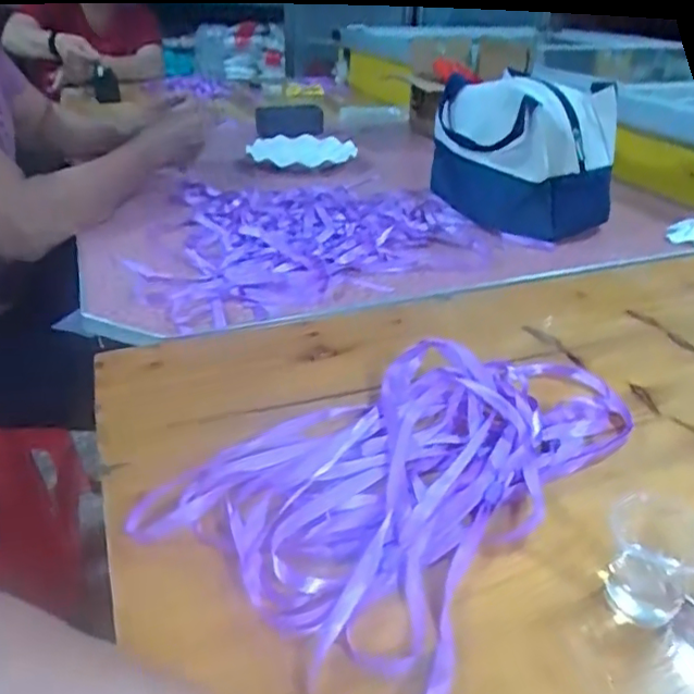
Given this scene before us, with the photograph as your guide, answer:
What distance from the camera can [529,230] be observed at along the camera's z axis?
775 mm

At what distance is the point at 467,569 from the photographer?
34.9 centimetres

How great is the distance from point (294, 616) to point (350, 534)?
0.189ft

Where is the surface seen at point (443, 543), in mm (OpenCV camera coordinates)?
(55, 112, 360)

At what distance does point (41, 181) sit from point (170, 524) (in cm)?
60.9

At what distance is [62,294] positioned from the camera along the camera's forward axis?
90.1 cm

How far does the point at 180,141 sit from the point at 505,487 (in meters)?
0.739

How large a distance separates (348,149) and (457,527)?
2.683 ft

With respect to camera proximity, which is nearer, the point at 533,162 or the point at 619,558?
the point at 619,558

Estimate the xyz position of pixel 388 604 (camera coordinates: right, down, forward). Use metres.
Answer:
(0.022, 0.133, 0.326)

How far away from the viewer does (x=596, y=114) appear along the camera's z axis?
760mm

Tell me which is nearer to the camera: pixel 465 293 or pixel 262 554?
pixel 262 554

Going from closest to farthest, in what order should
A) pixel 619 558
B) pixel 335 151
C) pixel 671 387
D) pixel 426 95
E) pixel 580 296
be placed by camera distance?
pixel 619 558
pixel 671 387
pixel 580 296
pixel 335 151
pixel 426 95

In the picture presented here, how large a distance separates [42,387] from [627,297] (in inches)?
30.31

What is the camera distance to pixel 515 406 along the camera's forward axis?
44.5cm

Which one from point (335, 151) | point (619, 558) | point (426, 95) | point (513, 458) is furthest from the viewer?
point (426, 95)

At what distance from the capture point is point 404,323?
61.0 centimetres

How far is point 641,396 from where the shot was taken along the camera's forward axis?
0.499 m

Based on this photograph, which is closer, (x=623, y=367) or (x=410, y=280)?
(x=623, y=367)

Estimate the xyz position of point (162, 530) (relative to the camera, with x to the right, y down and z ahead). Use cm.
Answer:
(-10.3, 10.2, 35.1)

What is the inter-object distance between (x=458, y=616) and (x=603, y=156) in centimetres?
63.3

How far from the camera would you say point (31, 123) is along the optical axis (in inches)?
45.73

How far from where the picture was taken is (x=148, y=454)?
16.72 inches
